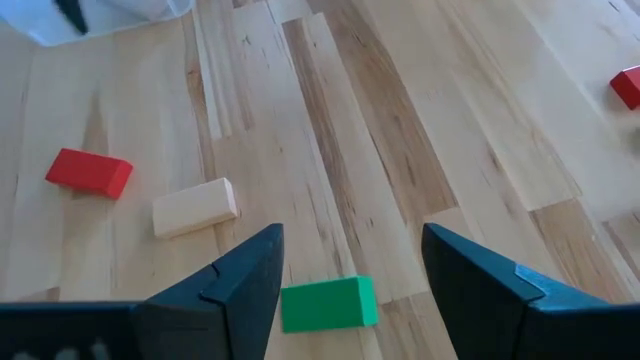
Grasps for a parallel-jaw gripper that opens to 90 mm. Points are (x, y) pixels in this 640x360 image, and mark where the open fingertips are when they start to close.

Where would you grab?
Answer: [[323, 266], [332, 347]]

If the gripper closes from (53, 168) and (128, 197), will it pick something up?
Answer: Yes

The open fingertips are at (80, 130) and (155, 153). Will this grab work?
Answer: No

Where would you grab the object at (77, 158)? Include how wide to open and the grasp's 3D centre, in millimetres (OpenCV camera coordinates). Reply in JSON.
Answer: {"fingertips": [[78, 204], [108, 148]], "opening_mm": 53, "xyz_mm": [-201, -4, 277]}

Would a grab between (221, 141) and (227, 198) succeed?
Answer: No

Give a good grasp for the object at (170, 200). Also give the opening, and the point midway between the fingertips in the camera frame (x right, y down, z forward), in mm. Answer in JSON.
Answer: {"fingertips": [[193, 181], [202, 242]], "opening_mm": 53, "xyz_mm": [-102, 24, 257]}

